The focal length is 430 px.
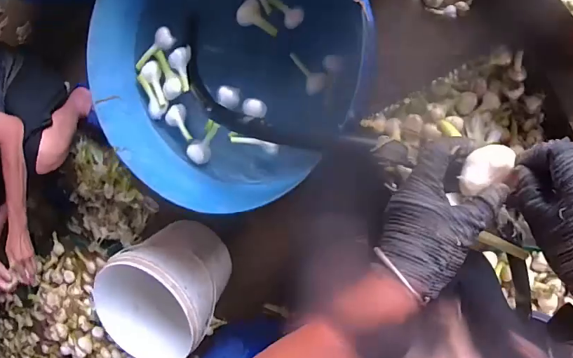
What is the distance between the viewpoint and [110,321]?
1.119 m

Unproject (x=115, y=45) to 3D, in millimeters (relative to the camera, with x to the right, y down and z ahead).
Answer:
(-400, -286, 885)

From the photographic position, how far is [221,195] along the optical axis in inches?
35.51

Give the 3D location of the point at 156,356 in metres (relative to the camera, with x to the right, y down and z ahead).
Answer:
(-0.383, 0.474, 1.086)

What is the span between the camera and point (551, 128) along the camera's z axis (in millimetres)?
856

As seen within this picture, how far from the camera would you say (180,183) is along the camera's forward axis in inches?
35.50

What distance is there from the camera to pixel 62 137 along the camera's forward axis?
3.123 feet

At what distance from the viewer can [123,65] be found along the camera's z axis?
3.072 ft

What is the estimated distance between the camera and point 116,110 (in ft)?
2.999

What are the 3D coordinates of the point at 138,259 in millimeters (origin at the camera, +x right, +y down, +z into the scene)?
(-396, 204, 1073)

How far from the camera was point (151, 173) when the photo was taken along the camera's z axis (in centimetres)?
88.9

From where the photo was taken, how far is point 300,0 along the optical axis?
869 millimetres
